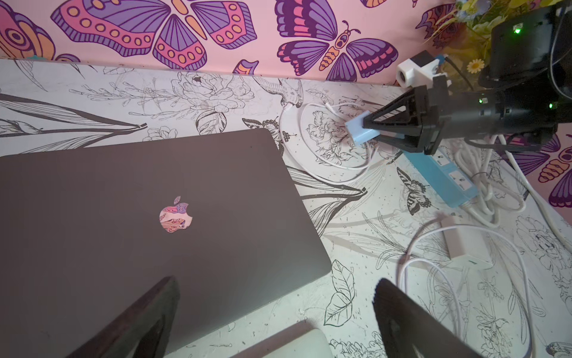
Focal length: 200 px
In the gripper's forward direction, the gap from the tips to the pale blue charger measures 26.1 cm.
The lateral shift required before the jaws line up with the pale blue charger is 12.9 cm to the right.
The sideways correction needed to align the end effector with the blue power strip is 29.3 cm to the right.
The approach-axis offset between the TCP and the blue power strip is 24.6 cm.
